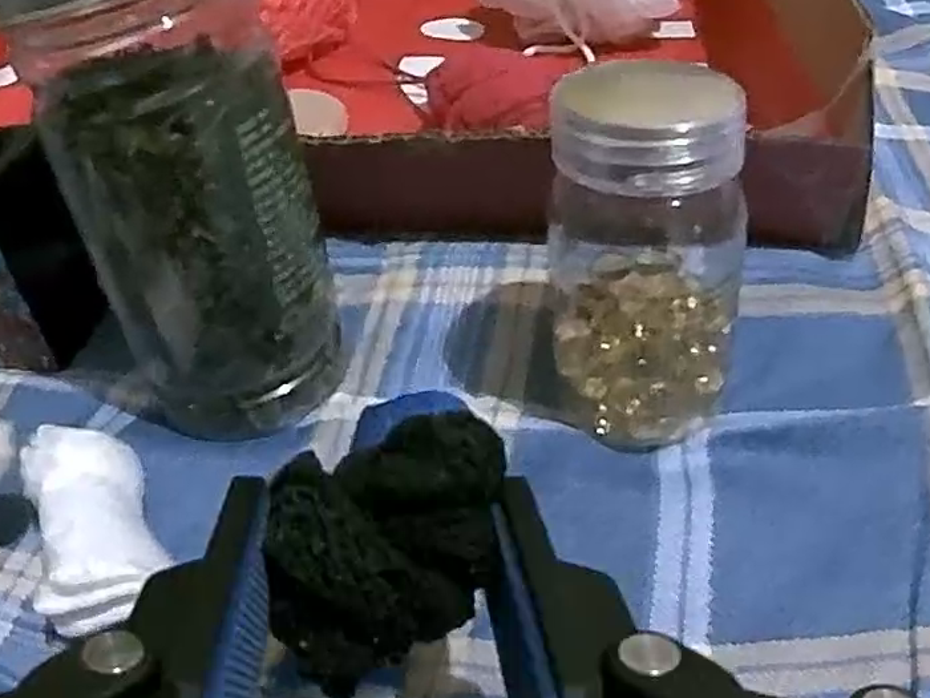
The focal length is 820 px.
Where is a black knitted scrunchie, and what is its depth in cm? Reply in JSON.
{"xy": [388, 544], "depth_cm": 10.8}
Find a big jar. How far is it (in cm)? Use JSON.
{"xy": [189, 198], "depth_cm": 16.3}
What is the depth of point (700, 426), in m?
0.176
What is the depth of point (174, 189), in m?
0.161
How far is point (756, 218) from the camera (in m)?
0.215
